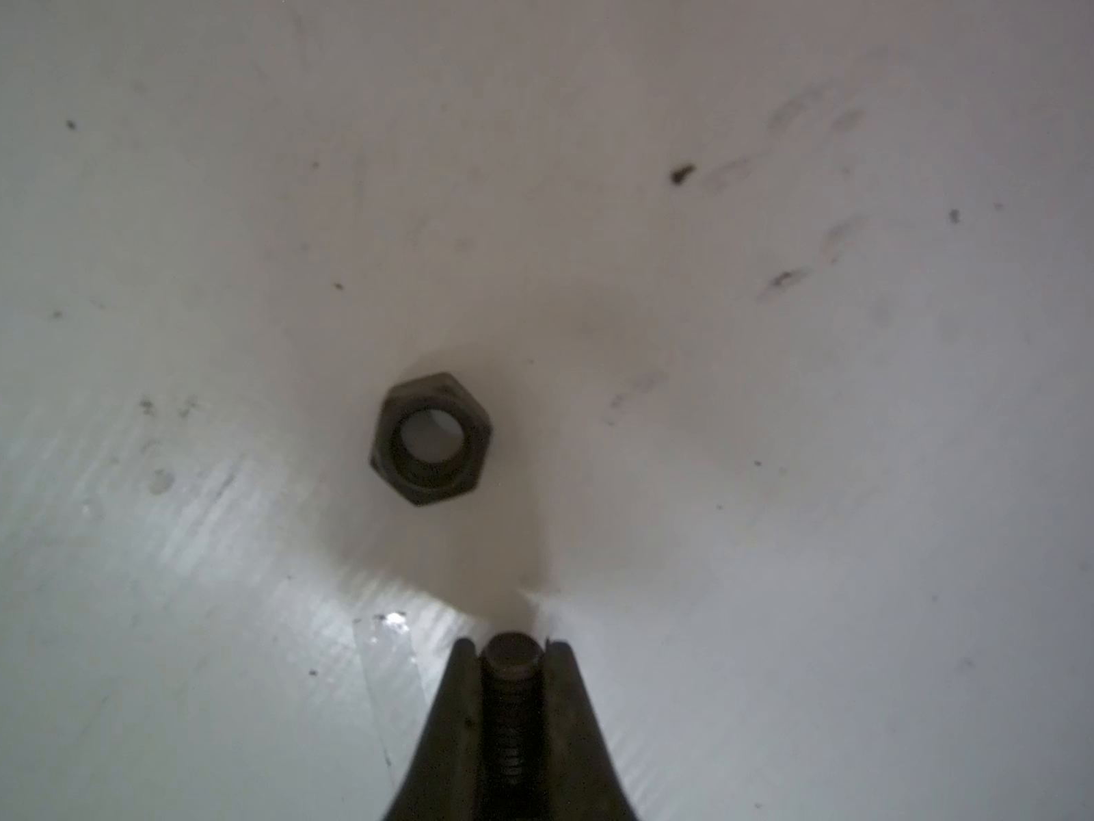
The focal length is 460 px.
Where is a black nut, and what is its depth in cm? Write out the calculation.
Pixel: (436, 471)
Endpoints: (414, 504), (449, 373)
Apparent span = sqrt((449 - 414)^2 + (504 - 373)^2) = 136 px
Actual span: about 2.4 cm
Depth = focal length * actual span / apparent span = 460 * 2.4 / 136 = 8.1 cm
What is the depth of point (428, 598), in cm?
10.4
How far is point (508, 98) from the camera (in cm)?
8.1
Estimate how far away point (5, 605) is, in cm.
8.8
